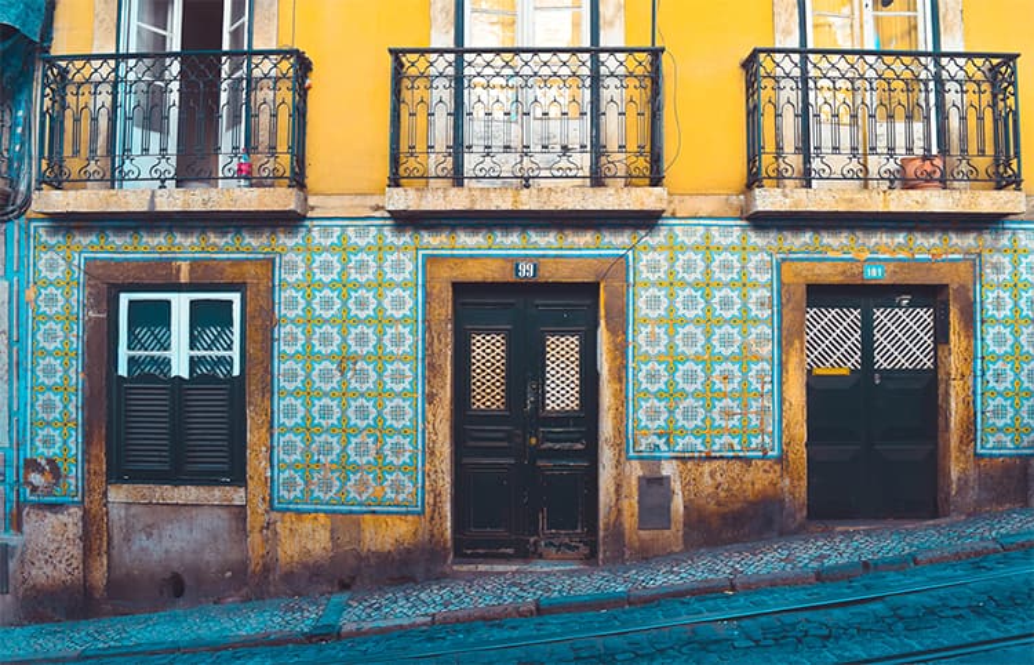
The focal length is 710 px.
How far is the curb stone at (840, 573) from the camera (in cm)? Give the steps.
Opposite edges: (816, 575), (863, 568)
Real span ~ 34.1 cm
Span in pixels = sqrt((863 - 816)**2 + (575 - 568)**2) = 48 px
Depth = focal length * real span / span in pixels = 710 * 34.1 / 48 = 504.4 cm
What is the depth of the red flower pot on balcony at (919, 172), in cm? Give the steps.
Opposite edges: (900, 172), (943, 172)
Real span ~ 35.2 cm
Span in pixels = 943 - 900 = 43 px
Depth = focal length * real span / span in pixels = 710 * 35.2 / 43 = 581.2 cm
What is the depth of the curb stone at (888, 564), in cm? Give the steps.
Opposite edges: (868, 566), (913, 561)
Real span ~ 32.8 cm
Span in pixels = sqrt((913 - 868)**2 + (566 - 561)**2) = 45 px
Depth = focal length * real span / span in pixels = 710 * 32.8 / 45 = 517.5 cm
